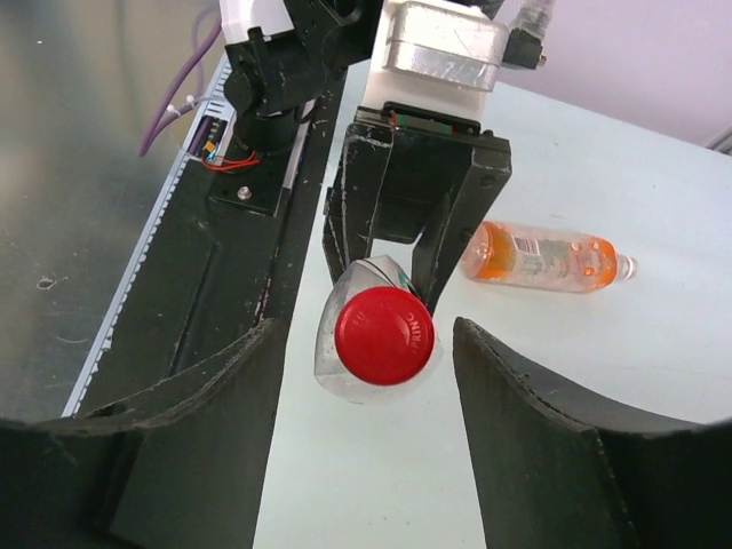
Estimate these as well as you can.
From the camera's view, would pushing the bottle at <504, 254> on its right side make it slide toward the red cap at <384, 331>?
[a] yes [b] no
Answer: [a]
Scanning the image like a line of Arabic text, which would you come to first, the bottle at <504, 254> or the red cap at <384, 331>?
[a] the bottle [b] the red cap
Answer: [a]
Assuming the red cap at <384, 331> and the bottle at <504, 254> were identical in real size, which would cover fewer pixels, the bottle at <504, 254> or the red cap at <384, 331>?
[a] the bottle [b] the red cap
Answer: [a]
